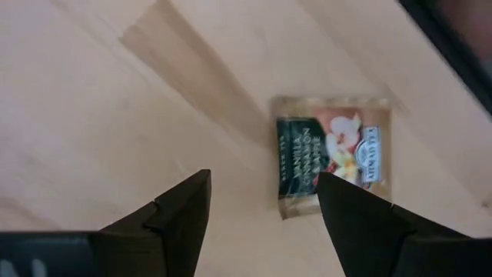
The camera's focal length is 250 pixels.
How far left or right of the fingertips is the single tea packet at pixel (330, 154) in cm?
3.8 right
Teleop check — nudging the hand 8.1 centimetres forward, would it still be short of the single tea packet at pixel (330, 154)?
no
